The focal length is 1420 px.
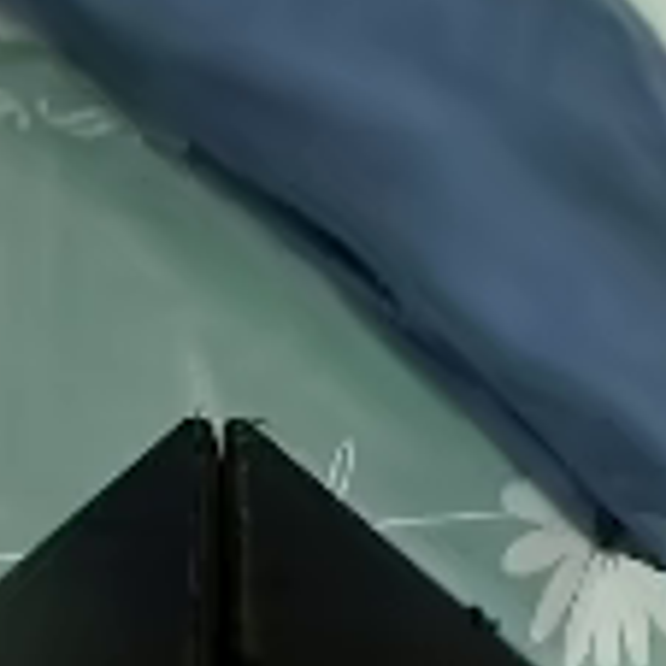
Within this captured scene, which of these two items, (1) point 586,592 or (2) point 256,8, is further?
(1) point 586,592

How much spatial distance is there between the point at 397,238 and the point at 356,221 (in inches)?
0.55

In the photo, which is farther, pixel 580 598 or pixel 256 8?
pixel 580 598

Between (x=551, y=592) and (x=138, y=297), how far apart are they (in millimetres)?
194

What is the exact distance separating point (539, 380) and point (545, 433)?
3.0cm

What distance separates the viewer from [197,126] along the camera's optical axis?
380mm

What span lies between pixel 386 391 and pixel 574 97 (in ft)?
0.37

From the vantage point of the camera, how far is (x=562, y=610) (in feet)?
1.63

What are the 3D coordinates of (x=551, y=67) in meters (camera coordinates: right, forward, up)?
(0.069, 0.449, 0.084)

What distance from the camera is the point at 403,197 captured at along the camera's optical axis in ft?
1.34

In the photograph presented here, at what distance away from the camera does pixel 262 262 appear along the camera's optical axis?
1.347 ft

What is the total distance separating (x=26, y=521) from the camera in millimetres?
357

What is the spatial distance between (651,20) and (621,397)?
16.5cm

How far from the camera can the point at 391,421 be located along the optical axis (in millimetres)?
444

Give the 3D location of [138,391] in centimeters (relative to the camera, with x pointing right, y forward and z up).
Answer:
(-5.2, 38.1, -1.6)

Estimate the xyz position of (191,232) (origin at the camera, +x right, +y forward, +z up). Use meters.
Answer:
(-0.039, 0.394, 0.028)

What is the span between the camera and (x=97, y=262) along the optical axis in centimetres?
37.2

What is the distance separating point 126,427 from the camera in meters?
0.38

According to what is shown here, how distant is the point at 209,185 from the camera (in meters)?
0.40

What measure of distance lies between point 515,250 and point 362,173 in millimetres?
64
